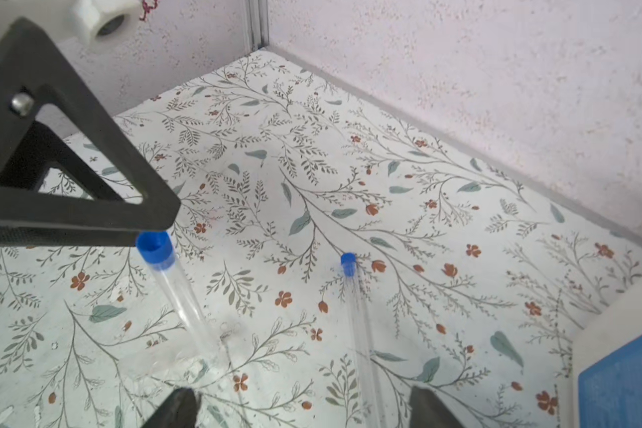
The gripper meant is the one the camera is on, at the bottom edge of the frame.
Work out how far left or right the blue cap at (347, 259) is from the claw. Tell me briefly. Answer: Close to 50 mm right.
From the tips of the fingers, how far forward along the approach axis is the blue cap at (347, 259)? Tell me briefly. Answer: 225 mm ahead.
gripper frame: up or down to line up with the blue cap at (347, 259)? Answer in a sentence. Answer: It's down.
